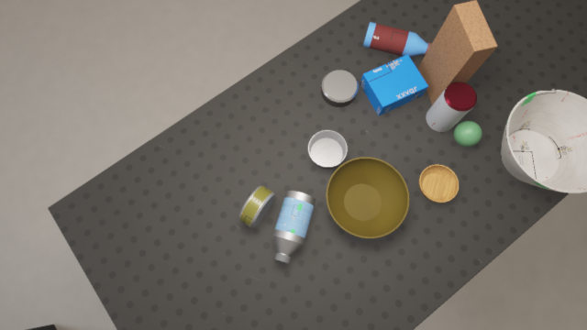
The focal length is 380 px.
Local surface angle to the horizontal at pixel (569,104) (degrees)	70 deg
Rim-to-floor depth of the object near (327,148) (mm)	34 mm
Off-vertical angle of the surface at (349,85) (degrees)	90 deg
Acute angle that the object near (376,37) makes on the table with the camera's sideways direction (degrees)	17 deg
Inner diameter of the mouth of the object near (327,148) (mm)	81 mm
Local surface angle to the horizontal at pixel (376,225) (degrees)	48 deg
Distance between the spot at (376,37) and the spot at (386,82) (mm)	118 mm
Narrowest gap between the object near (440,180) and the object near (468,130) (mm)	65 mm
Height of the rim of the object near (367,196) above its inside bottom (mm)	60 mm
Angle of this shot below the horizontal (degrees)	74 deg
